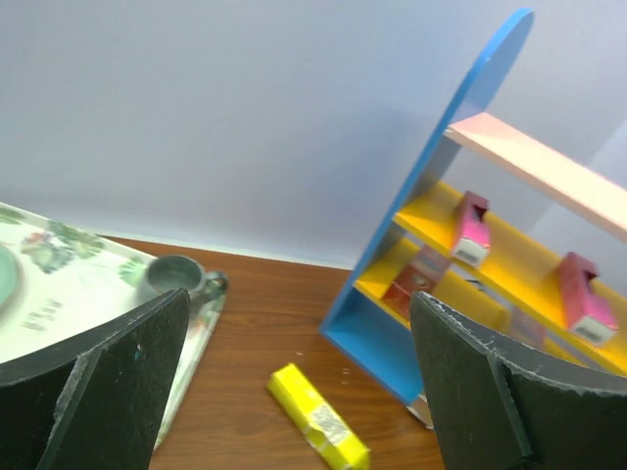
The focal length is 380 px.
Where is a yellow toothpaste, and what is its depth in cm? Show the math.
Position in the image: (318, 419)
Endpoints: (304, 436), (334, 410)
Span in the image = √((334 - 304)² + (436 - 410)²) = 40 px
Physical span ≈ 5.3 cm
Depth = focal length × physical span / span in the image = 380 × 5.3 / 40 = 50.4 cm
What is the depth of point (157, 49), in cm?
52.6
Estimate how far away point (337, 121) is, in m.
0.641
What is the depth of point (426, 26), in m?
0.571
